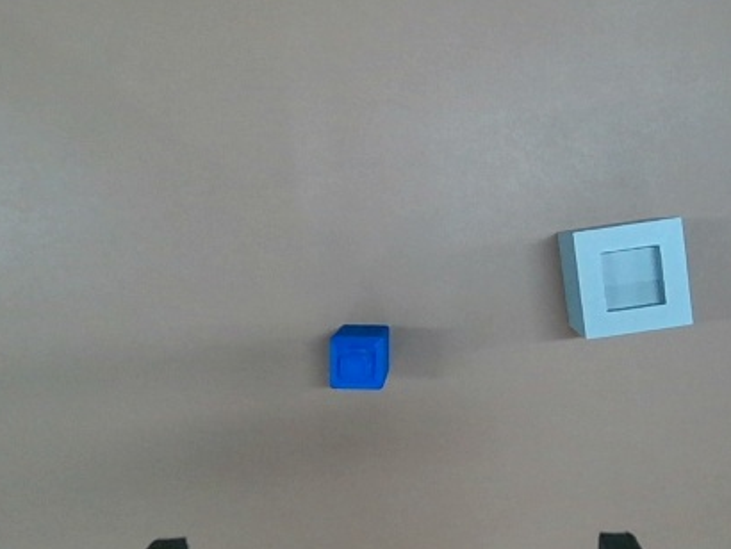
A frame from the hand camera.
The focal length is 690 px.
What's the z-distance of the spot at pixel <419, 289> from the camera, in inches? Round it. 25in
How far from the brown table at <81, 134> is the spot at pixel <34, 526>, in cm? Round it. 39cm
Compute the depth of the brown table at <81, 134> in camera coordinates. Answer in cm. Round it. 67cm
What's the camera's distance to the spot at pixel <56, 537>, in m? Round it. 0.70m
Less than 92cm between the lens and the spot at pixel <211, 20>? yes
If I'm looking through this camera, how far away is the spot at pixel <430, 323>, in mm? 647mm
